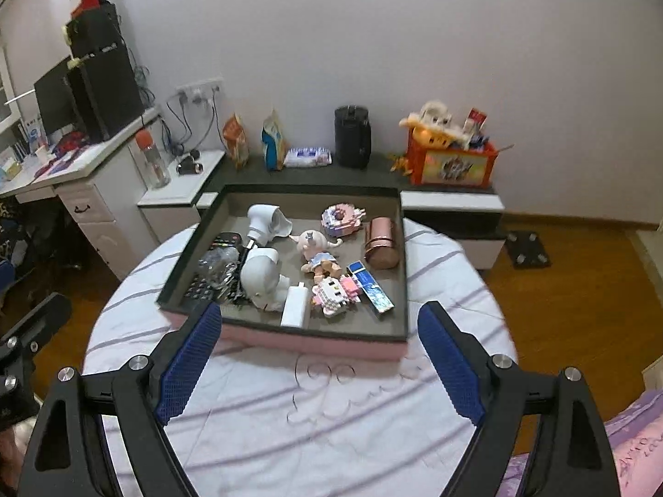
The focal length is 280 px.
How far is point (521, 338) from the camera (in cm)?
88.5
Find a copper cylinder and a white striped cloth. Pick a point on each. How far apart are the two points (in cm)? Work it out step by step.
Copper cylinder: at (380, 249), depth ≈ 34.0 cm
White striped cloth: at (276, 430), depth ≈ 22.8 cm
Gap across the image ≈ 21.1 cm
Depth gap = 34.0 − 22.8 = 11.2 cm
Distance = √(gap across the image² + depth gap²) = √(21.1² + 11.2²) = 23.9 cm
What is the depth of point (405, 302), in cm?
27.1
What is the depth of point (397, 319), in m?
0.30
